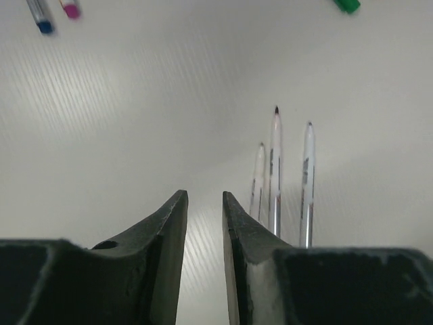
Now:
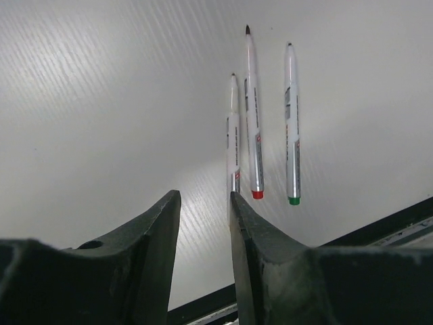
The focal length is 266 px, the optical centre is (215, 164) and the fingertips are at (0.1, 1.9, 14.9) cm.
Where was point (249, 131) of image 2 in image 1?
[271, 192]
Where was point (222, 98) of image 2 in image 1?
[250, 163]
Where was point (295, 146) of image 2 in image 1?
[309, 208]
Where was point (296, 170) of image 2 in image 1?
[309, 229]
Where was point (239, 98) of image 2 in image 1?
[265, 164]
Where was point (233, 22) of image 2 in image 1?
[264, 101]
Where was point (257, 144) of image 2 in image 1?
[277, 204]
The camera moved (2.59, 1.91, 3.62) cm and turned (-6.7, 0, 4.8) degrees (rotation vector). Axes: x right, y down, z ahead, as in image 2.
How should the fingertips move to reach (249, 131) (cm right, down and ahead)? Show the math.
Same point in image 1: (271, 192)
Lens distortion: small
Without the rotation = (271, 192) rotated by (6.7, 0, -4.8) degrees = (272, 156)
Shift in y = 156 - 131 = 25 px
Pixels from centre = 156 - 164 = -8 px
Depth = (focal length * move down - pixels from centre * move ahead) / shift = (266 * 1.91 - (-8) * 3.62) / 25 = (508.06 - (-28.96)) / 25 = 537.02 / 25 = 21.5 cm
Right of the camera = (x - centre x) * depth / focal length = (249 - 215) * 21.5 / 266 = 2.7 cm
Down from the camera = (y - centre y) * depth / focal length = (131 - 164) * 21.5 / 266 = -2.7 cm
From the fingertips = (right, down, depth) - fingertips = (2.7, -2.7, 21.5) - (0.1, 1.9, 14.9) = (2.6, -4.6, 6.6) cm
Would closing now pinch that exact spot? no
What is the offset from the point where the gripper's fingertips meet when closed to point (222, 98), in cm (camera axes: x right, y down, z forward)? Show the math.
Same point in image 1: (250, 163)
Lens distortion: small
Without the rotation = (250, 163) rotated by (6.7, 0, -4.8) degrees = (249, 129)
Shift in y = 129 - 98 = 31 px
Pixels from centre = 129 - 164 = -35 px
Depth = (focal length * move down - pixels from centre * move ahead) / shift = (266 * 1.91 - (-35) * 3.62) / 31 = (508.06 - (-126.7)) / 31 = 634.76 / 31 = 20.5 cm
Right of the camera = (x - centre x) * depth / focal length = (222 - 215) * 20.5 / 266 = 0.5 cm
Down from the camera = (y - centre y) * depth / focal length = (98 - 164) * 20.5 / 266 = -5.1 cm
From the fingertips = (right, down, depth) - fingertips = (0.5, -5.1, 20.5) - (0.1, 1.9, 14.9) = (0.4, -7.0, 5.6) cm
Would closing now pinch that exact spot? no
